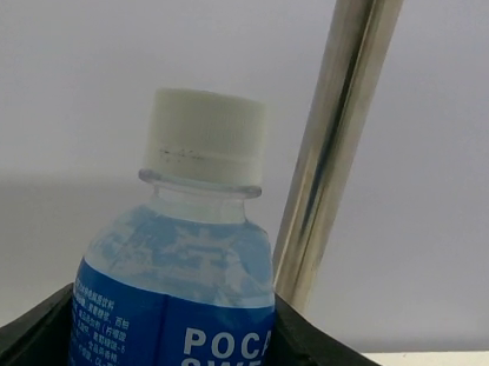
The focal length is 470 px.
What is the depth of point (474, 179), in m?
0.367
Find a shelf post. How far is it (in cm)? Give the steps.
Position in the image: (345, 125)
Edge pixels: (307, 121), (359, 137)
Size in pixels = √((359 − 307)² + (137 − 121)²) = 54 px
Physical size ≈ 2.3 cm
Distance = focal length × physical size ÷ size in pixels = 470 × 2.3 ÷ 54 = 20.0 cm
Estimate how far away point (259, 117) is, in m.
0.119
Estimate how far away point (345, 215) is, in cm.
37.0
